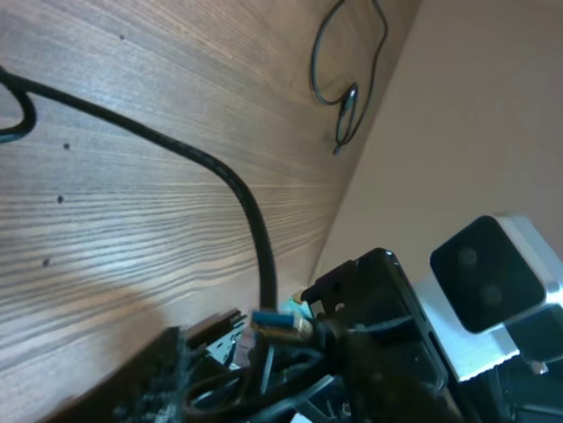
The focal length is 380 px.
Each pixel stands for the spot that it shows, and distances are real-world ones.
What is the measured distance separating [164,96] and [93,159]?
0.08 m

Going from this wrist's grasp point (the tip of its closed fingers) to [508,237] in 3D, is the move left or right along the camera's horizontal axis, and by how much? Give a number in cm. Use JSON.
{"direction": "right", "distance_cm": 9.8}

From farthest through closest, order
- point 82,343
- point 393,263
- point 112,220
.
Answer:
point 82,343
point 112,220
point 393,263

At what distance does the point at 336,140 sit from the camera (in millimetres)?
708

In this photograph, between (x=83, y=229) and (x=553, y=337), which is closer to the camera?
(x=553, y=337)

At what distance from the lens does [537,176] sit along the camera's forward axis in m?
0.78

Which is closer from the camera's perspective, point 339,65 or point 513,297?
point 513,297

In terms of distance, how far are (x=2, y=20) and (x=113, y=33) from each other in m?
0.07

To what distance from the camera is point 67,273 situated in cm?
28.4

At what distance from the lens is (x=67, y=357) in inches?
12.66

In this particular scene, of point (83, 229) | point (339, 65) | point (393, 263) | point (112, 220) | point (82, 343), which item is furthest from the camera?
point (339, 65)

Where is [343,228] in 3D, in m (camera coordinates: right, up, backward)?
(0.152, -0.042, -0.951)

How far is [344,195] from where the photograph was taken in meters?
0.94

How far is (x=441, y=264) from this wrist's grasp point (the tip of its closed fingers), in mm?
116

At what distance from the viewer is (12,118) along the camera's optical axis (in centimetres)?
20.6

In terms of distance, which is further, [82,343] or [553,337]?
[82,343]

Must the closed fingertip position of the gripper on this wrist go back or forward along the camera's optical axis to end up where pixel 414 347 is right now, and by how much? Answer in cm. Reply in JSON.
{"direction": "forward", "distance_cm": 7.4}

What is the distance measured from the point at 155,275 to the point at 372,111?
64.0 centimetres

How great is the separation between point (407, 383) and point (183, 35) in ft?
0.97

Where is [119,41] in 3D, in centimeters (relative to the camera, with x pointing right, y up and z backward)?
(-10.7, 11.1, -24.5)

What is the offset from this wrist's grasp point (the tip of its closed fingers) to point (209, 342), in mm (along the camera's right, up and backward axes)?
(-96, -147, -428)

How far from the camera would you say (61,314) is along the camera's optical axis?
0.29 meters

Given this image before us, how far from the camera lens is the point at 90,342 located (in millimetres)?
340

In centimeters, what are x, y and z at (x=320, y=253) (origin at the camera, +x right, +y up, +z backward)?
(9.8, -10.4, -95.8)

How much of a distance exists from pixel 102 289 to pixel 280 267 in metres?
0.44

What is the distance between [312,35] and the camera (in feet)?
1.55

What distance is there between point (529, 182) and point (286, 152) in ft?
1.82
